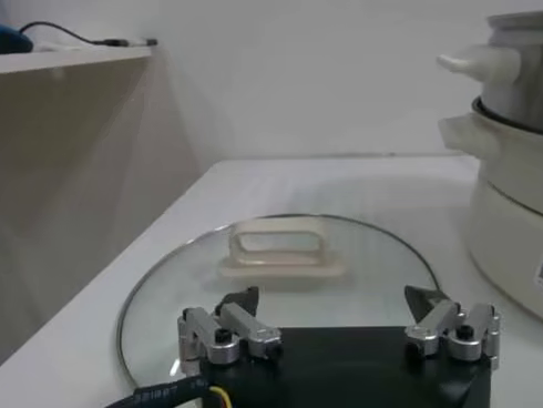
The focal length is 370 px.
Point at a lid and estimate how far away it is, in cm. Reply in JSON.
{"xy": [356, 264], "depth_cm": 36.3}
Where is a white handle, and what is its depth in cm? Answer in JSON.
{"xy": [489, 62], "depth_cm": 25.4}
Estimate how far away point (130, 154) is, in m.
0.712
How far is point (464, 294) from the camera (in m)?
0.320
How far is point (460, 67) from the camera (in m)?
0.259
